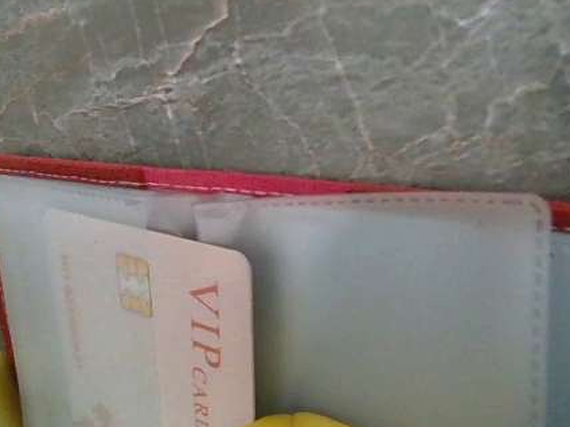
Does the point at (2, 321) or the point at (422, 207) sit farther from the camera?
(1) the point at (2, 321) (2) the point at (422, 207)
1
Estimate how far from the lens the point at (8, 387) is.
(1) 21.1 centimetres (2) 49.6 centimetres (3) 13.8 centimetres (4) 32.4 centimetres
3
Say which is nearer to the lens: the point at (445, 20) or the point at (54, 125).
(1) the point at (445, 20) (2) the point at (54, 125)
1
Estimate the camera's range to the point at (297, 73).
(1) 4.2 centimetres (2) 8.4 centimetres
2
